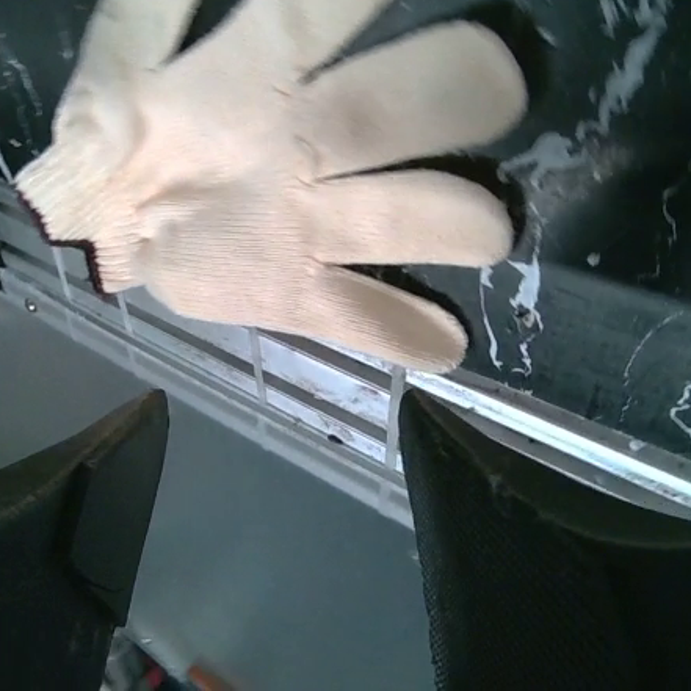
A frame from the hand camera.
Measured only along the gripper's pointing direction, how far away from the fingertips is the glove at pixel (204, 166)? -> Projected onto the approach axis, the distance from the fingertips to the glove at pixel (204, 166) comes to 10.4 cm.
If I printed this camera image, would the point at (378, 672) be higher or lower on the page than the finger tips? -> The point at (378, 672) is lower in the camera image.
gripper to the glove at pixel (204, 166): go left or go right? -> The glove at pixel (204, 166) is positioned to the gripper's left.
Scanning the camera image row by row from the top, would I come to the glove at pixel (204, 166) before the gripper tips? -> Yes.
